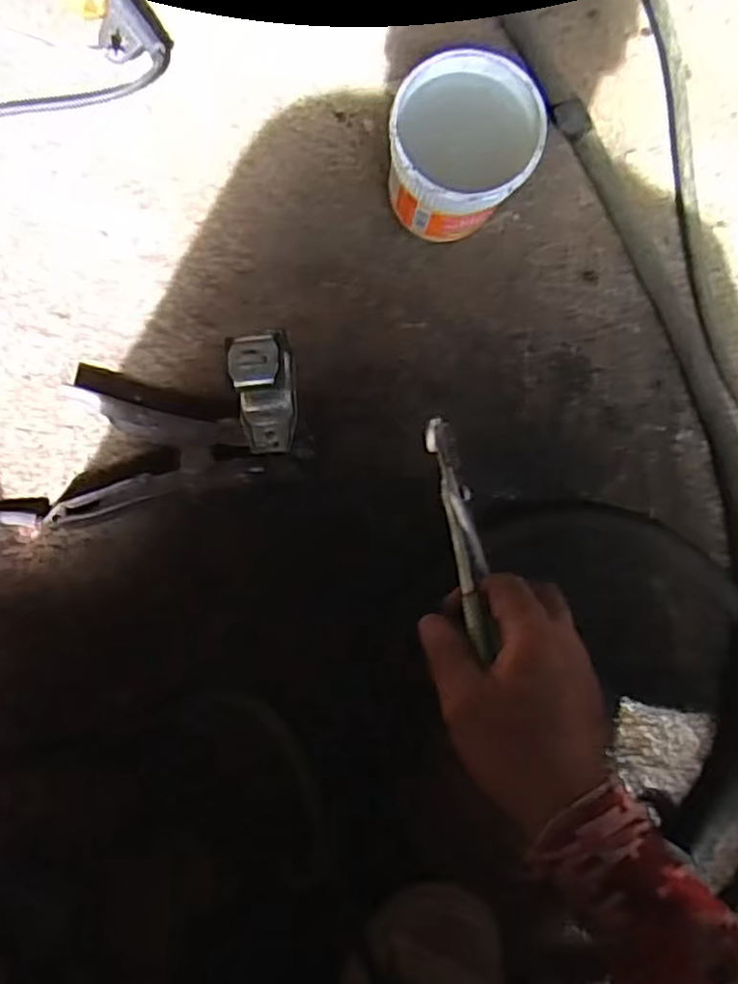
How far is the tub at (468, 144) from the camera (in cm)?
47.1
